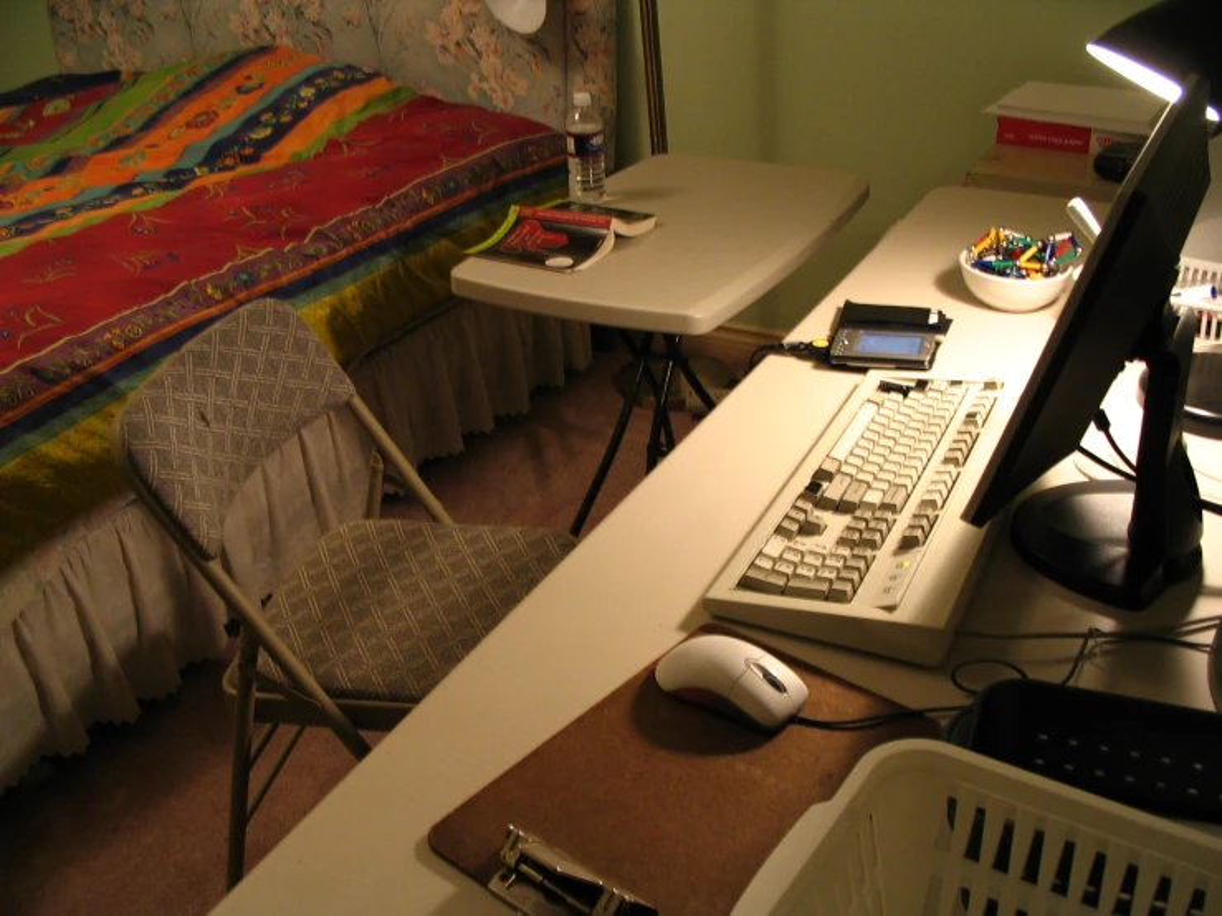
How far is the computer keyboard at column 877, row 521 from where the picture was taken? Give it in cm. Estimated at 148.1 centimetres.
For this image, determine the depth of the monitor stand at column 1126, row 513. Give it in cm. The depth is 150.3 centimetres.
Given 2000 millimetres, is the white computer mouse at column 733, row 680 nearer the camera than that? Yes
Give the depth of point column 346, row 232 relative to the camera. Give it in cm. Its depth is about 270.9 centimetres.
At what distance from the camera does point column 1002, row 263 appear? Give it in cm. 196.0 centimetres.
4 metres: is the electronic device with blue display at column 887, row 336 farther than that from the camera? No
